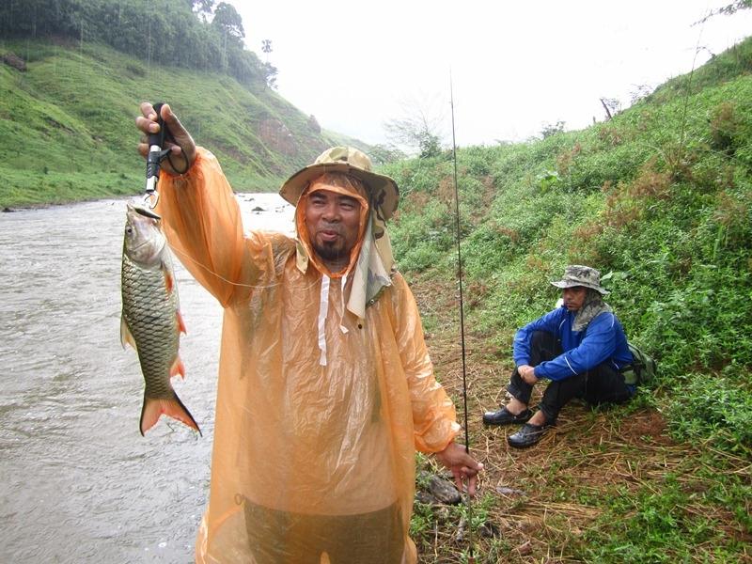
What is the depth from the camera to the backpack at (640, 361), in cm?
371.5
